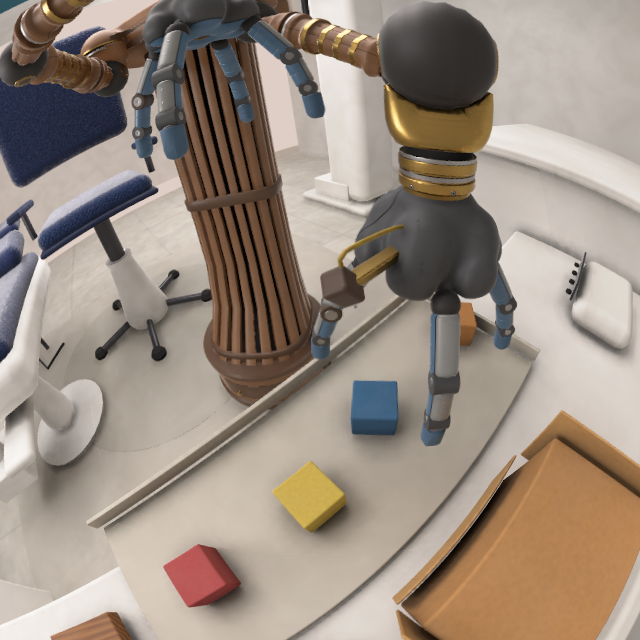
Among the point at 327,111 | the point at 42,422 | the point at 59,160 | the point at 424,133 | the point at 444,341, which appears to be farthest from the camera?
the point at 327,111

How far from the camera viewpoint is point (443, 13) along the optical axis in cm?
9.4

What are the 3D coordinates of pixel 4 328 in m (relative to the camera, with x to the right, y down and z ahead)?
(-1.330, 0.036, 0.761)

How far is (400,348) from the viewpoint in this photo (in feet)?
1.607

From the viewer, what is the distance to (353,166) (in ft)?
8.174

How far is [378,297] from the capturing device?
6.026 ft

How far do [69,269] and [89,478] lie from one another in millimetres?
3321

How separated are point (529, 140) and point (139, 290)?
2233 mm

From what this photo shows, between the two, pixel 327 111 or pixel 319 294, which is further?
pixel 327 111

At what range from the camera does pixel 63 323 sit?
214.3 centimetres

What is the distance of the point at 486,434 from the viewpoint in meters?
0.356

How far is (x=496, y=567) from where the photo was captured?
126mm

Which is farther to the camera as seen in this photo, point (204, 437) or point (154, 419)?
point (154, 419)

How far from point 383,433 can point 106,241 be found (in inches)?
74.93

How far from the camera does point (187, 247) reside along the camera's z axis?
2722 mm

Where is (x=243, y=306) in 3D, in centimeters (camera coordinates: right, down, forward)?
(-32.0, -5.7, 122.9)

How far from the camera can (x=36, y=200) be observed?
11.818 feet

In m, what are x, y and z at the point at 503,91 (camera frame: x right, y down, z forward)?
(1.871, -2.330, 2.020)

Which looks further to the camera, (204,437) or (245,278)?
(204,437)

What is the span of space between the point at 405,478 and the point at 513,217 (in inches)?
33.26

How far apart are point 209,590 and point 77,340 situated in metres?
2.551

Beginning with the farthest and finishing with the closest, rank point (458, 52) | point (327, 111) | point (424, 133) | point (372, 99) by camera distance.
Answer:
point (327, 111) → point (372, 99) → point (424, 133) → point (458, 52)

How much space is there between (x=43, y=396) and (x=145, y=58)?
5.470 feet
